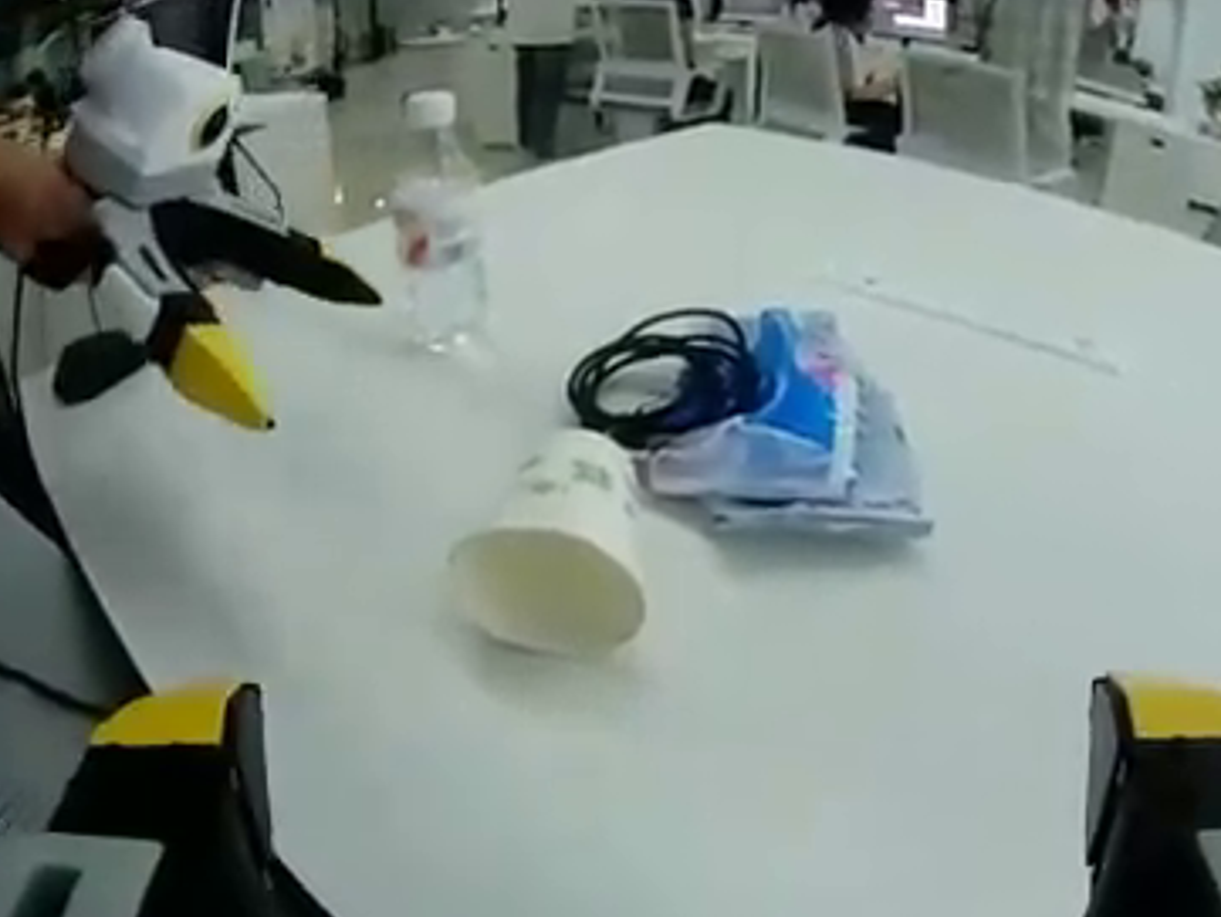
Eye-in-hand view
Compare the depth of the glossy blue plastic packet @ (789, 424) and the paper cup @ (553, 546); which is closer to the camera?
Answer:
paper cup
Before I do anything, I need to know how wide the paper cup @ (553, 546) is. [cm] Number only.
Answer:
7.1
